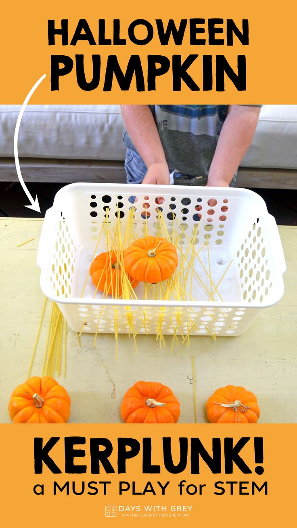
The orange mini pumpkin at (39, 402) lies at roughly 807 mm from the camera.
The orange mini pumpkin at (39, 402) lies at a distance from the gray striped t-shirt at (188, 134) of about 539 mm.
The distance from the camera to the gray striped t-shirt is 1069 mm.
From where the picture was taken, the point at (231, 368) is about 880 mm away.
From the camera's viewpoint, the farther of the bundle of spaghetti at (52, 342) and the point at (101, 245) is the point at (101, 245).
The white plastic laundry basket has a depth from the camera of 998 mm.
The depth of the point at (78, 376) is 861 mm.
